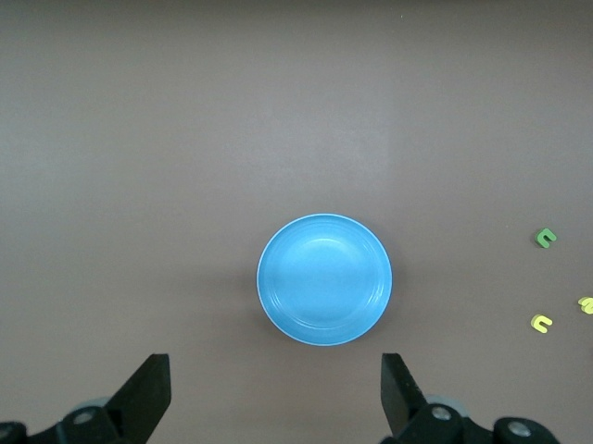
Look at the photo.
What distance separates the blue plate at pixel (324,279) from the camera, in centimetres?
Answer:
~54.1 cm
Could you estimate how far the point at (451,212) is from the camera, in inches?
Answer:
~21.1 in
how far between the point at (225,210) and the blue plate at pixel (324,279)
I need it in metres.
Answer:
~0.183 m
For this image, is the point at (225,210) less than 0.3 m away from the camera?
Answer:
no
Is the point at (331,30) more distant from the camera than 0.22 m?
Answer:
yes
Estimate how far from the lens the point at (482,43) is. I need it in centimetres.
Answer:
~51.3 cm
